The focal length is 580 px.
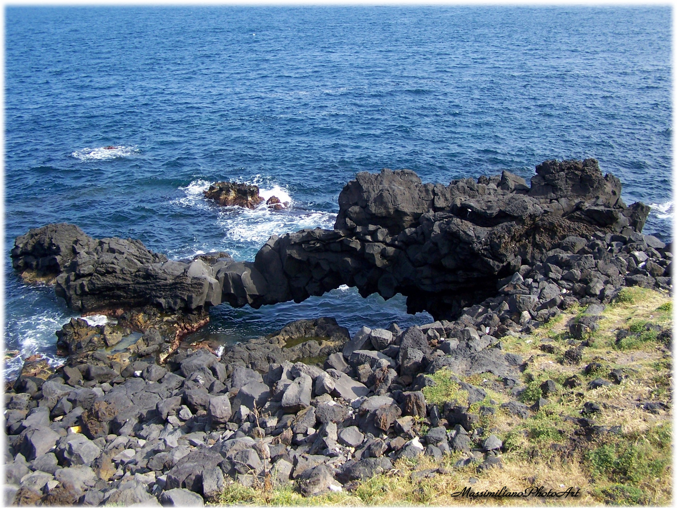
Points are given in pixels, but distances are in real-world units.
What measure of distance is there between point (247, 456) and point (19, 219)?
146 feet

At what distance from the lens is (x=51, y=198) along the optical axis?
56.8 metres

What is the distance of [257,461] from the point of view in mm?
17703

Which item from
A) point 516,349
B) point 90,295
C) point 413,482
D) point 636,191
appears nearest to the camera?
point 413,482

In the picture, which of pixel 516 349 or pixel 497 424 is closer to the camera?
pixel 497 424

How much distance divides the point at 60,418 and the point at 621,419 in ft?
74.7

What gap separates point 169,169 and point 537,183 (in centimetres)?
4241

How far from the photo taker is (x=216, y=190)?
5653 centimetres

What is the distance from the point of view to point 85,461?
68.9 feet

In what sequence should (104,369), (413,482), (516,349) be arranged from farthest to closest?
1. (104,369)
2. (516,349)
3. (413,482)

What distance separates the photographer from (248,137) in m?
72.4

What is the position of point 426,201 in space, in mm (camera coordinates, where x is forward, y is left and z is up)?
(35094, -5299, 3168)

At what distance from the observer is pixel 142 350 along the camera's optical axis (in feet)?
112

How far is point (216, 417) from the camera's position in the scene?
22.0 metres

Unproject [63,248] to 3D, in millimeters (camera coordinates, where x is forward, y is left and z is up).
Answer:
(42125, 19936, 426)

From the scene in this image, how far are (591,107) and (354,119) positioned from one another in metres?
32.0

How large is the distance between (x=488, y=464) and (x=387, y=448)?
3.18 metres

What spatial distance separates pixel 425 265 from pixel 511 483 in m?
19.0

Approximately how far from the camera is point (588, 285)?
27531 millimetres

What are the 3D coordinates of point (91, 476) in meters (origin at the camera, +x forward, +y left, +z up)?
(19.69, 8.38, -7.53)

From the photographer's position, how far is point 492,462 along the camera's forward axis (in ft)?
54.2

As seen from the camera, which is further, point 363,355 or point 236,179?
point 236,179
